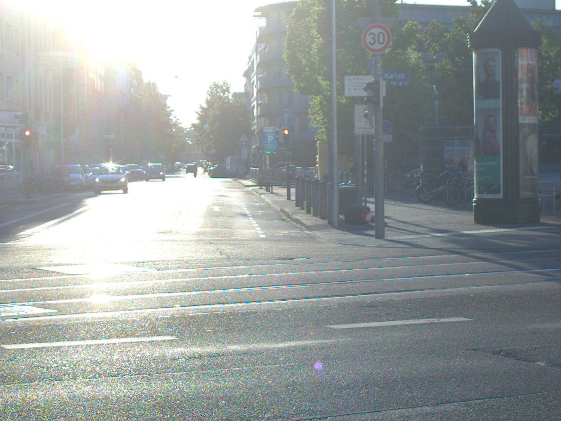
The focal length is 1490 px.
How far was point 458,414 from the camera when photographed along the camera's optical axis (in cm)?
902

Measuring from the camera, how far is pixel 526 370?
419 inches

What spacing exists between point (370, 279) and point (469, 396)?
8.50 meters

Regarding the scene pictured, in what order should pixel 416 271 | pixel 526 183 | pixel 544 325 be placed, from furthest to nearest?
pixel 526 183 → pixel 416 271 → pixel 544 325

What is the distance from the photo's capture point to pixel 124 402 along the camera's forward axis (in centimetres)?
940

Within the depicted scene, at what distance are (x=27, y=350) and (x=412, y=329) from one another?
3510 mm

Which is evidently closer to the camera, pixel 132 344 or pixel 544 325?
pixel 132 344

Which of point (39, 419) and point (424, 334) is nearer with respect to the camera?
point (39, 419)

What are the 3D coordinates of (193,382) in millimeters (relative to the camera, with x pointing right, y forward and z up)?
(-594, 10134, -1158)

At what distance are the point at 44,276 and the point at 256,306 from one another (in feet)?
16.9

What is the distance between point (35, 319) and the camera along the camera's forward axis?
1393cm

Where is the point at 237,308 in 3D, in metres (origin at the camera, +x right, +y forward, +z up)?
(-0.42, 14.75, -0.96)

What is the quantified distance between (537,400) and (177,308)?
605 cm

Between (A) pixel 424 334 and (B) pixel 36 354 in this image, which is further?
(A) pixel 424 334

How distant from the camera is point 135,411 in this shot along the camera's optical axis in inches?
352

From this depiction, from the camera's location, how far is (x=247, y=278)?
60.7 ft

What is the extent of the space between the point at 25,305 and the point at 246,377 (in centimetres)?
563

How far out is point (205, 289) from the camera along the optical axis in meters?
17.0

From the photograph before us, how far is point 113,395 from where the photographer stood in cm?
947

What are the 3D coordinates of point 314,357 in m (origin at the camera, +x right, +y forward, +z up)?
(0.26, 11.42, -1.12)

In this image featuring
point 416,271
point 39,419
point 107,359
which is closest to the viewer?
point 39,419

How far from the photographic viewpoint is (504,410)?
29.7ft

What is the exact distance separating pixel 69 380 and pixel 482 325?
458cm
